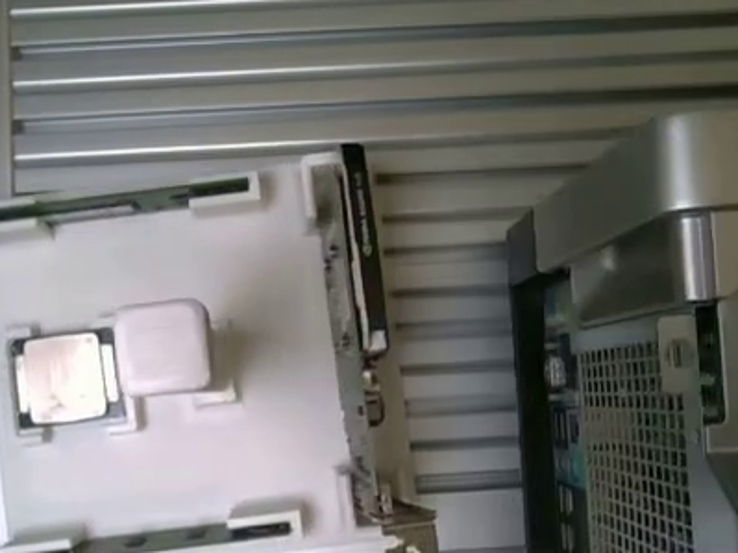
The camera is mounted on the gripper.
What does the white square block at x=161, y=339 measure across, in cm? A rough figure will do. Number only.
3
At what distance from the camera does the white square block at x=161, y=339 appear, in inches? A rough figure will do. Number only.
9
